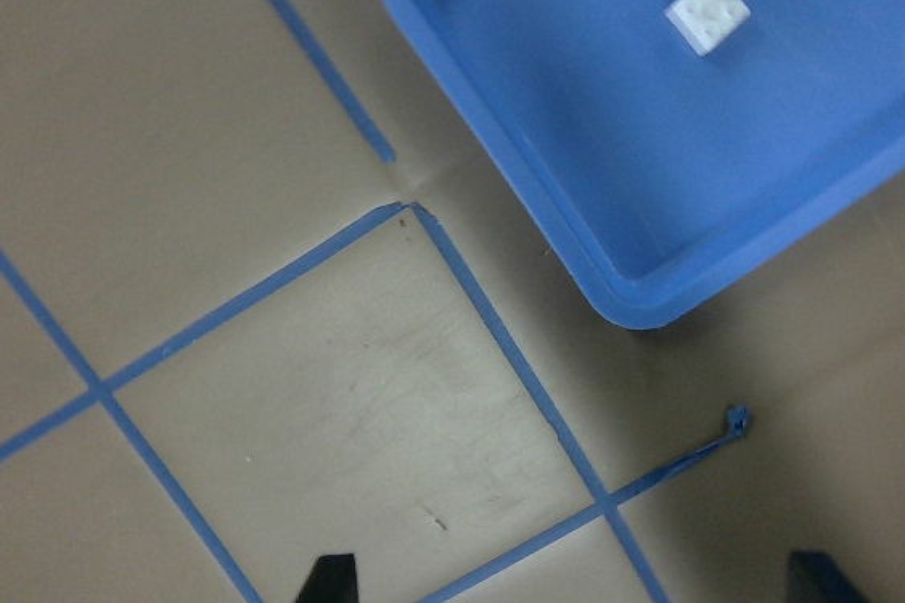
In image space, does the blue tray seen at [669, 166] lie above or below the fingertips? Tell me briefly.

The blue tray seen at [669, 166] appears above the fingertips in the photo.

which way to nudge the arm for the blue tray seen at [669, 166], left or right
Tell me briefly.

Right, judging by the image.

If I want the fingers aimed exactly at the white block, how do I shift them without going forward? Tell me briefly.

3.8 inches right and 7.5 inches up, then it's aligned.

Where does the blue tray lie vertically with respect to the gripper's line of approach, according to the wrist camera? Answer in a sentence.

That's 4.1 inches up, gripper frame.

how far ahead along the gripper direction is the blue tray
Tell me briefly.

About 12.3 inches along the axis.

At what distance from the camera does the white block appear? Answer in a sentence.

It's 17.1 inches away.

